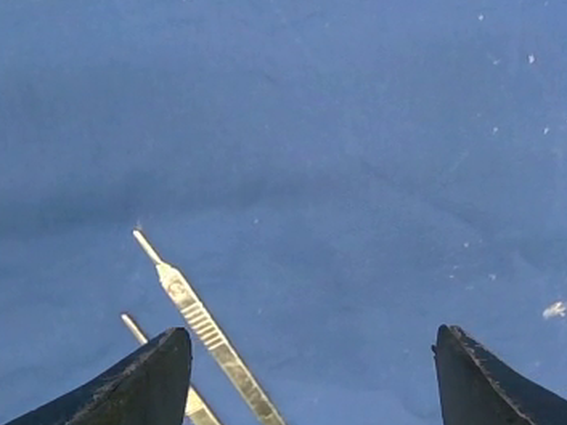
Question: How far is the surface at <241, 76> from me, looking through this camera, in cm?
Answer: 24.4 centimeters

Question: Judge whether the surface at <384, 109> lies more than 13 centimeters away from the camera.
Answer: yes

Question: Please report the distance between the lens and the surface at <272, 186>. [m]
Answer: 0.255 meters

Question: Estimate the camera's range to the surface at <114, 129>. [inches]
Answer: 9.7 inches

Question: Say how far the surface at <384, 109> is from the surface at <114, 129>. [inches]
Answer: 4.1 inches

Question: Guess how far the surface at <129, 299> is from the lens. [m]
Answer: 0.265 meters

